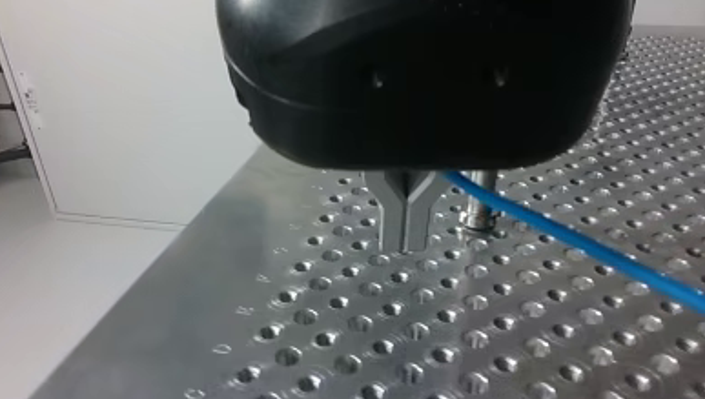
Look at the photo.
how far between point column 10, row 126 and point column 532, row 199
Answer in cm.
183.1
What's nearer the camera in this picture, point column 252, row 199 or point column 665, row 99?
point column 252, row 199
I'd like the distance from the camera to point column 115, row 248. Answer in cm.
145.9
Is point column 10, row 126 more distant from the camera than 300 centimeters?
no
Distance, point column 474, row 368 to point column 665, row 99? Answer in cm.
32.5
